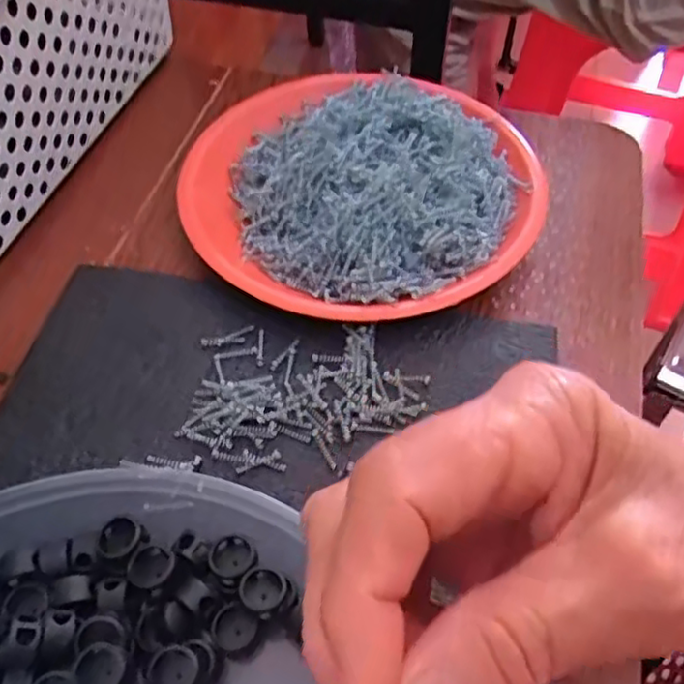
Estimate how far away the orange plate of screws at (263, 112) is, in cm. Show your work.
Endpoints: (175, 195), (548, 195)
True size ≈ 20.1 cm
Apparent size = 548 − 175 = 373 px
Focal length ≈ 670 px
Distance from the camera = focal length × true size ÷ apparent size = 670 × 20.1 ÷ 373 = 36.1 cm
